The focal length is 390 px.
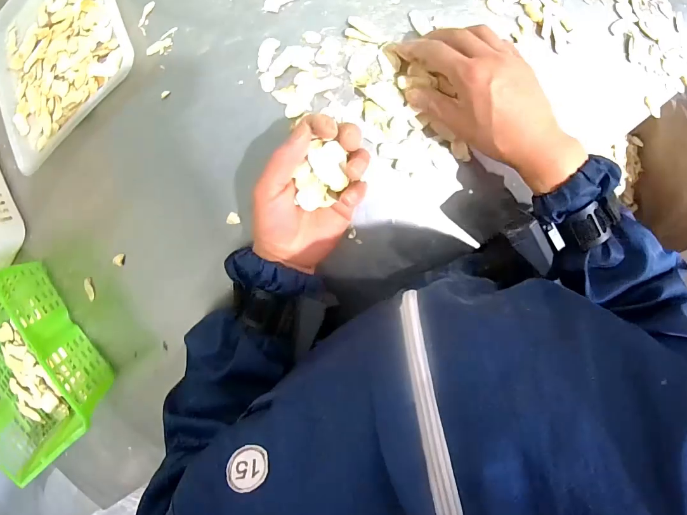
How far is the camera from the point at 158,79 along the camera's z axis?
0.34m

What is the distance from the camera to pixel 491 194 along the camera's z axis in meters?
0.37

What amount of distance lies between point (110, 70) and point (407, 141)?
1.047 ft

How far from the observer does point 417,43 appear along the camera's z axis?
286 mm

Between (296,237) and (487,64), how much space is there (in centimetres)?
21.2

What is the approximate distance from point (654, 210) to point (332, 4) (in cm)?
80.6

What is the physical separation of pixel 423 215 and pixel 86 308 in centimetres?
40.7

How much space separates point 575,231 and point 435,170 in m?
0.14

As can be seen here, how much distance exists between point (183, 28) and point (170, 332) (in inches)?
12.77

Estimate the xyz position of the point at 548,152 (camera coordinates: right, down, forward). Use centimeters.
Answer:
(15.5, -8.3, 26.4)

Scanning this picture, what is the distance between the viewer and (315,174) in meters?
0.31

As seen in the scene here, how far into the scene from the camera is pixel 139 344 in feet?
1.36

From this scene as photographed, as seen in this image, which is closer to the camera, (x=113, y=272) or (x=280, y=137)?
(x=280, y=137)

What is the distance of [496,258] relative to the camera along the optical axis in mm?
370

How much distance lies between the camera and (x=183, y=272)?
1.289 feet

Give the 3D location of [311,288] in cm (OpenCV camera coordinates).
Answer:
(-2.8, 2.8, 34.9)

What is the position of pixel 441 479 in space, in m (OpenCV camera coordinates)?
(0.041, 0.102, 0.154)

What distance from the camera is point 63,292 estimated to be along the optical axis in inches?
15.36

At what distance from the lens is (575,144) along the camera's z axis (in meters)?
0.26
